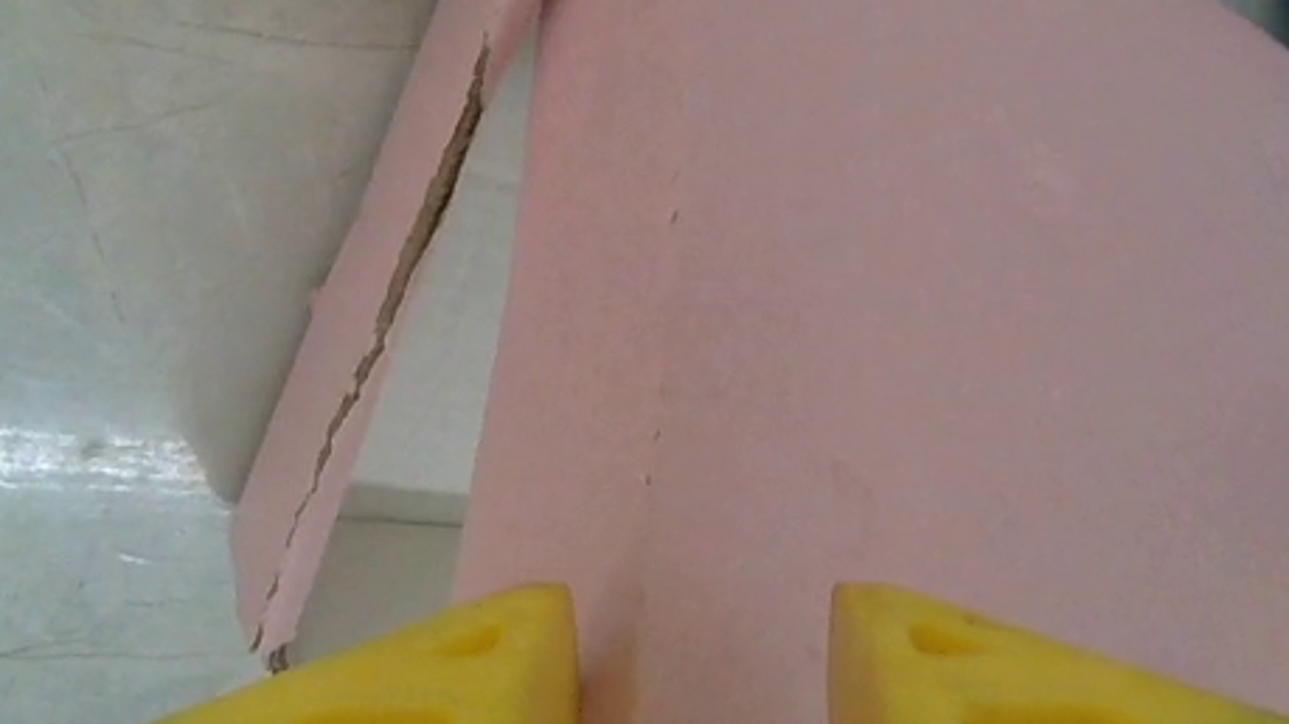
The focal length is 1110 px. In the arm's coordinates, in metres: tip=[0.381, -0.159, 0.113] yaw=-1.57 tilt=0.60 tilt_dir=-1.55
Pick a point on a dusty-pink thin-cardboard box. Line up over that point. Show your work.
Dusty-pink thin-cardboard box: at (956, 265)
Where the gripper would land: (692, 629)
Error right in the image ≈ 0.049 m
Error up in the image ≈ 0.013 m
Image right, in the arm's axes = (cos(yaw), sin(yaw)) = (cos(-1.57), sin(-1.57)) = (0.001, -1.000)
Image up, in the arm's axes = (-sin(yaw), cos(yaw)) = (1.000, 0.001)
Move = error right × image right + error up × image up = 0.049 × (0.001, -1.000) + 0.013 × (1.000, 0.001) = (0.013, -0.049) m
Goal = tip + move = (0.381, -0.159) + (0.013, -0.049) = (0.394, -0.208) m
Distance to move = √(0.013² + (-0.049)²) = 0.051 m
Lined up already (within 0.02 m)? 0.051 ≥ 0.02, so no
